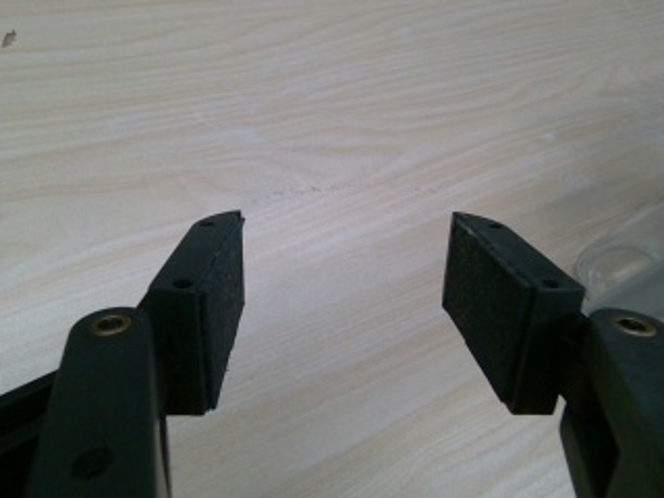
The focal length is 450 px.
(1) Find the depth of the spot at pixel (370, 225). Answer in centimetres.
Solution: The distance from the camera to the spot at pixel (370, 225) is 24.0 cm.
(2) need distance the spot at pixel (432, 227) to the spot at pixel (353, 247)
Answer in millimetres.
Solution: The spot at pixel (432, 227) and the spot at pixel (353, 247) are 50 mm apart.
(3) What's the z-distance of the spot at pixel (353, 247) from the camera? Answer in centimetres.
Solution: Relative to the camera, the spot at pixel (353, 247) sits at a depth of 22.9 cm.
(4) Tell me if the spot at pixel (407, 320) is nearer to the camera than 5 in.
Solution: no
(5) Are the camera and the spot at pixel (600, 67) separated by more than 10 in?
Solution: yes
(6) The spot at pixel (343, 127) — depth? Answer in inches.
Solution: From the lens, the spot at pixel (343, 127) is about 10.8 in away.
